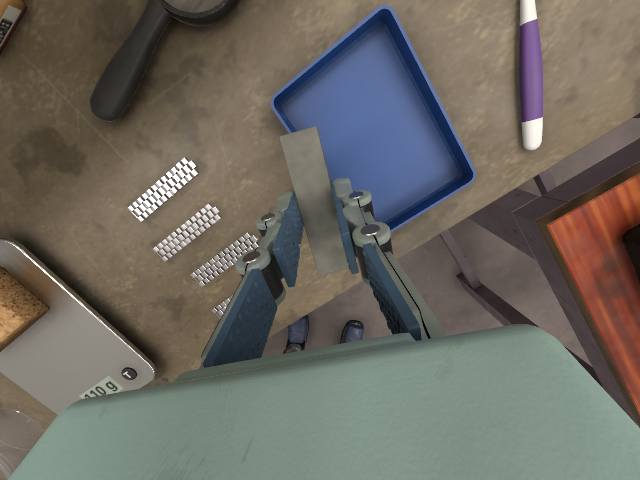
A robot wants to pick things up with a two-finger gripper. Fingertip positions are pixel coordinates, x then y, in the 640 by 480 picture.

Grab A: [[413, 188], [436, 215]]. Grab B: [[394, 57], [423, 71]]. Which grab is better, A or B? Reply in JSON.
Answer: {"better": "A", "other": "too_narrow"}

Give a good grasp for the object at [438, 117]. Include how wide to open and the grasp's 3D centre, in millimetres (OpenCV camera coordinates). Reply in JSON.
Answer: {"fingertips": [[414, 111], [442, 91]], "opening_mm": 26, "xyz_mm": [90, -116, 220]}

